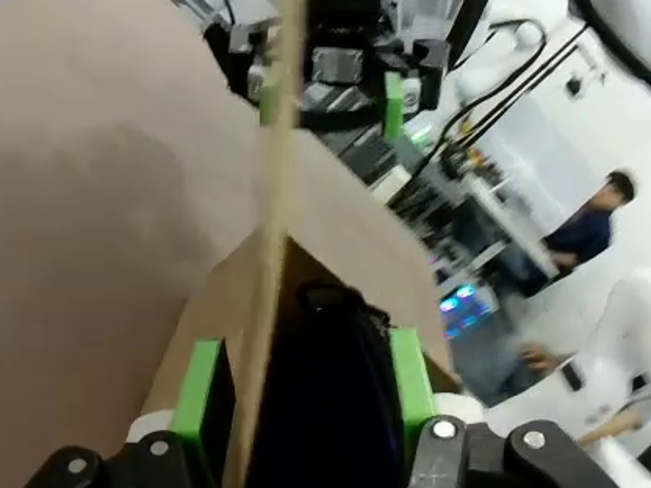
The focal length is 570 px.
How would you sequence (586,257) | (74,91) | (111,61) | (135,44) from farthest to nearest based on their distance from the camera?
(586,257) → (135,44) → (111,61) → (74,91)

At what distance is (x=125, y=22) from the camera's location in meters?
0.56

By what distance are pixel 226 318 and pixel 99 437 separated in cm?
8.5

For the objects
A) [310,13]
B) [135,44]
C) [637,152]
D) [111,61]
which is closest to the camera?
[310,13]

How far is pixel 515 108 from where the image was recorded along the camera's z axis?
246.6cm

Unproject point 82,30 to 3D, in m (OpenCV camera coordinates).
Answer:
(-0.228, -0.199, 0.472)

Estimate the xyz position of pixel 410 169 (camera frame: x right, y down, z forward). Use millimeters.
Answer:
(351, -302, 2296)

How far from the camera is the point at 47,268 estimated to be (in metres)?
0.28

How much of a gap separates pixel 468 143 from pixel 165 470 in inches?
105.30

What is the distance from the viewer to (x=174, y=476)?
0.326 feet

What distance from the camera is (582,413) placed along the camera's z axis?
0.72 metres

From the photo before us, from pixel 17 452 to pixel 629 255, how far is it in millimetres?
3663

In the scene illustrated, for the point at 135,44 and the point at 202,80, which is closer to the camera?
the point at 135,44

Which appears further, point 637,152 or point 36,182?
point 637,152

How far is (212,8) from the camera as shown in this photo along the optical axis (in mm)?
3418

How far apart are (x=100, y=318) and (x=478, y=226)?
2.40 metres

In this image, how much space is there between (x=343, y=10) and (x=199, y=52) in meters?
0.38

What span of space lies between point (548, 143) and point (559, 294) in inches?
57.69

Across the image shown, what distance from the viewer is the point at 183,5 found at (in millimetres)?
3360

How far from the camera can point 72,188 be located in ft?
1.11

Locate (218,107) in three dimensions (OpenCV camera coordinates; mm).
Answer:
(-120, -152, 613)

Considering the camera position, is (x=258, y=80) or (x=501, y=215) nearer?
(x=258, y=80)

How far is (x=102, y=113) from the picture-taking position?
1.375 ft
